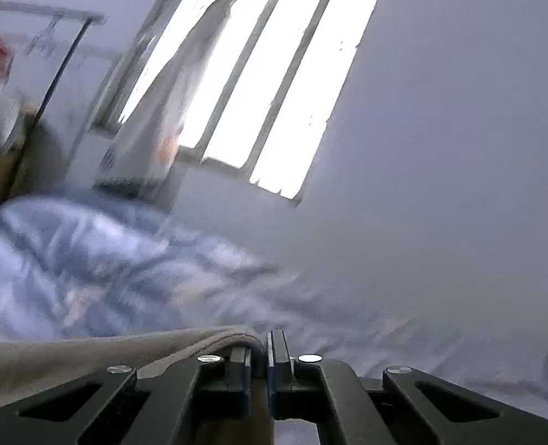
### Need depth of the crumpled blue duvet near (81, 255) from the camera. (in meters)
Roughly 1.03 m.

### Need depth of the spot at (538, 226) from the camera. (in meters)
Roughly 1.30 m.

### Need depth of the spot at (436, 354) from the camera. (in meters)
Roughly 1.05 m.

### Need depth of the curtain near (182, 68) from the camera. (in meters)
Roughly 1.44 m.

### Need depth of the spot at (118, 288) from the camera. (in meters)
Roughly 0.96 m.

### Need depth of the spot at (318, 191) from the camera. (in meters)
Roughly 1.44 m.

